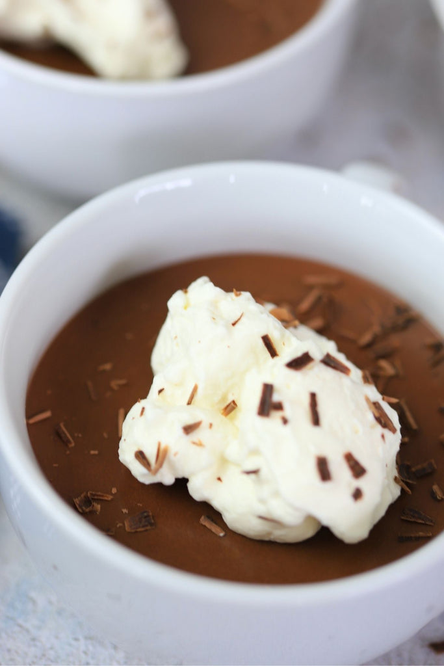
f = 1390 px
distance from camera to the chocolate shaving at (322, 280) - 0.308 metres.
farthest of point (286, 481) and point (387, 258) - Point (387, 258).
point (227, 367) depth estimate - 0.261 metres.
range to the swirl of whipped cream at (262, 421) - 0.250 metres.
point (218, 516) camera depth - 0.261 metres.
